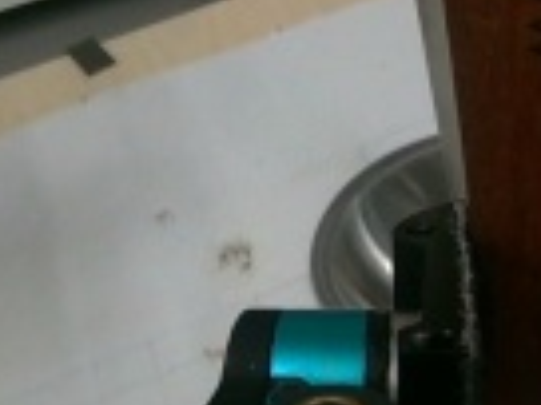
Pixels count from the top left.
Tell me the distance from the camera to the handle at (x=539, y=49).
(1) 115 mm
(2) 75 mm
(2)
Tell me the distance from the camera to the spot at (x=272, y=383).
(1) 281 mm
(2) 83 mm
(3) 187 mm
(4) 124 mm
(2)
Tell me the distance from the camera to the spot at (x=29, y=268).
(1) 203 mm
(2) 438 mm
(3) 44 mm
(4) 94 mm
(2)
